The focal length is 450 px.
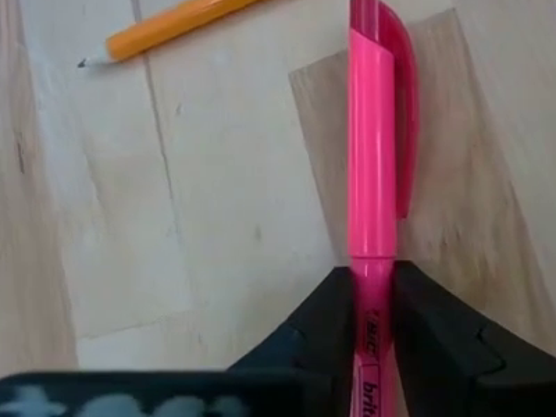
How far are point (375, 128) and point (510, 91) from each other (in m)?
0.03

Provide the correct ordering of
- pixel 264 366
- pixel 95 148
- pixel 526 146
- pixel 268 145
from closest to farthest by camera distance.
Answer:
pixel 264 366 < pixel 526 146 < pixel 268 145 < pixel 95 148

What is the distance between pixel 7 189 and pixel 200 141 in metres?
0.07

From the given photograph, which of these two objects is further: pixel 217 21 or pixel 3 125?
pixel 3 125

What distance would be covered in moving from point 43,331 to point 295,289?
0.260ft

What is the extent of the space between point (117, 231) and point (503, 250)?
0.321ft

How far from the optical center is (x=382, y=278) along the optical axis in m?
0.09

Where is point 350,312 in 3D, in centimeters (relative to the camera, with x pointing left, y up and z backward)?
(-1.4, -2.0, -8.6)

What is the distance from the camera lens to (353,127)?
9.5 cm

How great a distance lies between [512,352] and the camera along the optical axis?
0.06 meters

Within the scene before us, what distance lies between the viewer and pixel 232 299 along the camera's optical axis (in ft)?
0.37

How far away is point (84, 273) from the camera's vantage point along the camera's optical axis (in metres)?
0.13

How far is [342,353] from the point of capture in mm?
69

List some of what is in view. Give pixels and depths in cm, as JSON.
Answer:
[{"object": "pink highlighter", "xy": [375, 135], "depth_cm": 9.3}]

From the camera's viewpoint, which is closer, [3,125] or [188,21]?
[188,21]

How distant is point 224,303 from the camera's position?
114 mm

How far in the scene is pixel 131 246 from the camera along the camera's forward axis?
4.95 inches

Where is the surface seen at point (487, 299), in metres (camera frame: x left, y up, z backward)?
(-0.043, -0.019, -0.088)
